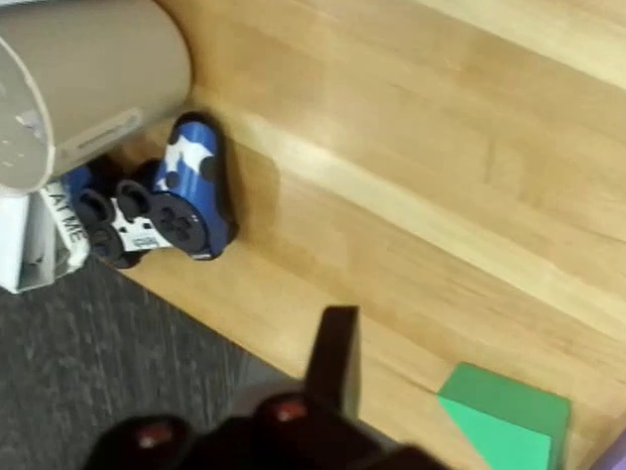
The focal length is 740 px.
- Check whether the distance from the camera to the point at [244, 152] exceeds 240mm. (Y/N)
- Y
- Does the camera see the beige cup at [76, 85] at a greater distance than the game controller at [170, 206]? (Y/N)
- N
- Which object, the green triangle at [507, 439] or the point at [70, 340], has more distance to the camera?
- the point at [70, 340]
